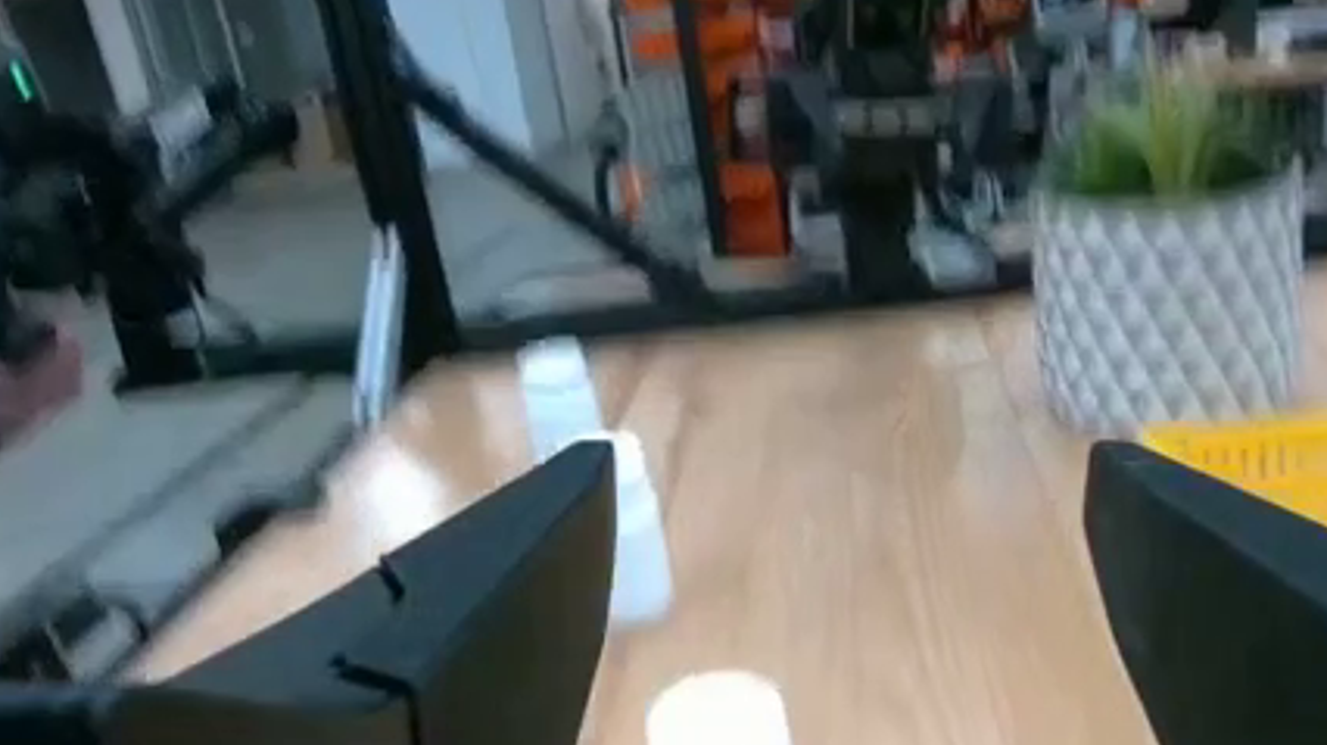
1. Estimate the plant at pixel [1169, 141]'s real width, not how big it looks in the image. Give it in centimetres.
~6.0 centimetres.
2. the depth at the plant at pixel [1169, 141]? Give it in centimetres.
~47.6 centimetres.
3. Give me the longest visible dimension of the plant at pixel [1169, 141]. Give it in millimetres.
~95 millimetres.
